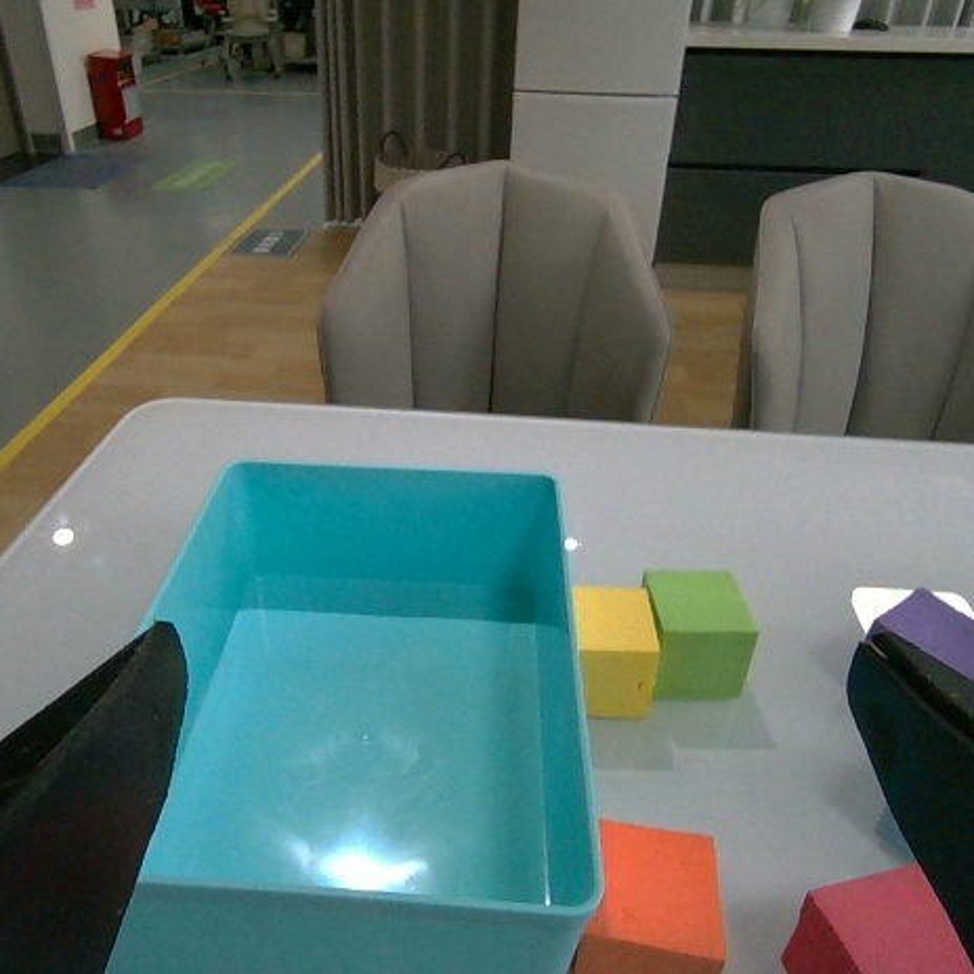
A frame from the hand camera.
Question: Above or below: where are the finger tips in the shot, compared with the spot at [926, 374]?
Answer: below

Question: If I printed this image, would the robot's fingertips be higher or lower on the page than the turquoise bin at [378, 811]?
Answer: higher

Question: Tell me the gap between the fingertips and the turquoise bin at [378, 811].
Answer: 41 centimetres

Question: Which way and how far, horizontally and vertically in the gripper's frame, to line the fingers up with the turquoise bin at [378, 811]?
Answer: left: 4 centimetres, down: 33 centimetres

